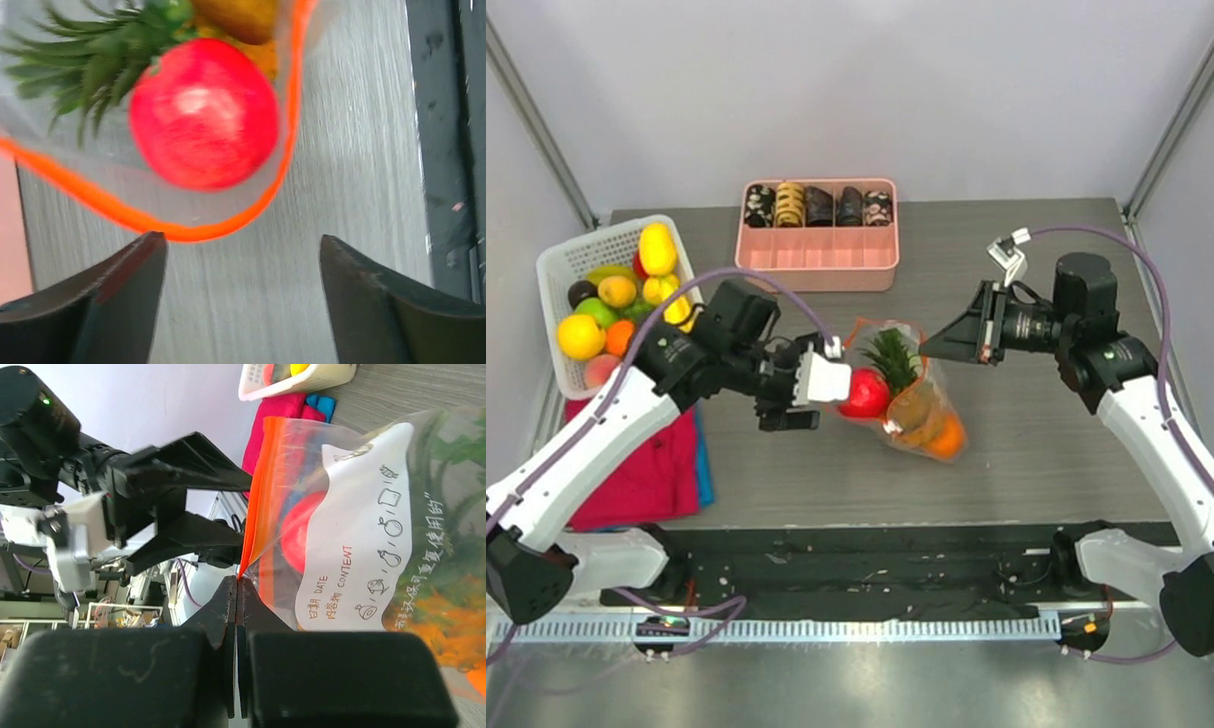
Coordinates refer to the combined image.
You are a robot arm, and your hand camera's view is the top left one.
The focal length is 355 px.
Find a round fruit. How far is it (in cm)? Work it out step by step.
Pixel: (202, 115)
Edge pixels: (158, 71), (257, 169)
Size in the image = √((257 - 158)² + (169 - 71)²) = 139 px
Physical size ≈ 6.3 cm
Distance = focal length × physical size / size in the image = 355 × 6.3 / 139 = 16.1 cm
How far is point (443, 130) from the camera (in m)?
0.331
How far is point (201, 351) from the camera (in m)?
0.393
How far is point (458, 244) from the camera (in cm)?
33.2
